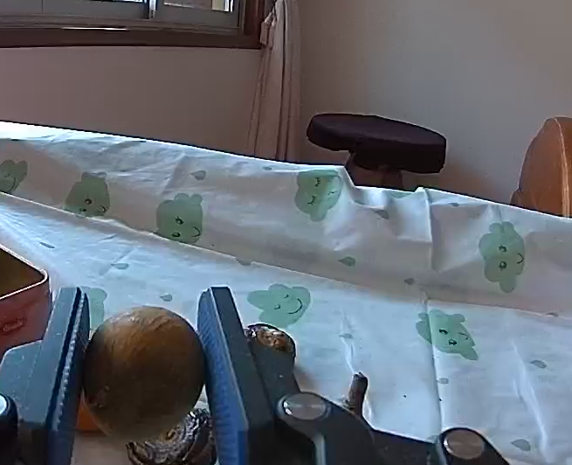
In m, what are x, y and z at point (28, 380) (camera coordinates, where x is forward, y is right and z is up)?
(0.083, -0.043, -0.027)

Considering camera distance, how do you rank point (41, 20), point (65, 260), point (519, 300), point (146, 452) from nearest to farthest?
point (146, 452) < point (65, 260) < point (519, 300) < point (41, 20)

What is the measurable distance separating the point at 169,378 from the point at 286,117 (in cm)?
244.0

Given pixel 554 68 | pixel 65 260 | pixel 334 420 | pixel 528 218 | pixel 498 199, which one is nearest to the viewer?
pixel 334 420

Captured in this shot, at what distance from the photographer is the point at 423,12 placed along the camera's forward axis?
2330 millimetres

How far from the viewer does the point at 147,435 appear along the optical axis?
0.344ft

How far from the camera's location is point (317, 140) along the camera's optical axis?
7.079 feet

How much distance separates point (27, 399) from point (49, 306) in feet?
0.69

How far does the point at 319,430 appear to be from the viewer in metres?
0.08

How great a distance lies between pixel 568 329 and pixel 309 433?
0.40 metres

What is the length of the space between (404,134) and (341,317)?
6.139 feet

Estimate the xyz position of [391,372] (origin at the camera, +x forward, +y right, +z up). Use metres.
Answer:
(0.320, 0.068, -0.086)

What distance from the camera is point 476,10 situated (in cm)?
222.4

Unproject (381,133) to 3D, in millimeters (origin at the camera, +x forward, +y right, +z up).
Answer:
(2110, 391, 381)

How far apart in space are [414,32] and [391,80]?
25.7cm

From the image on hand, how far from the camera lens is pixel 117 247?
1.379 feet

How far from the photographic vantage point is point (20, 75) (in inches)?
52.46

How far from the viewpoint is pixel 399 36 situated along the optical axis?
7.912ft

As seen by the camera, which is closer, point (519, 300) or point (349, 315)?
point (349, 315)

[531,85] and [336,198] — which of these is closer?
[336,198]

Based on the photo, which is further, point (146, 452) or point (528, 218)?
point (528, 218)

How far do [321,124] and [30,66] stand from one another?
1.20 m

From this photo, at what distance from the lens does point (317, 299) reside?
403mm
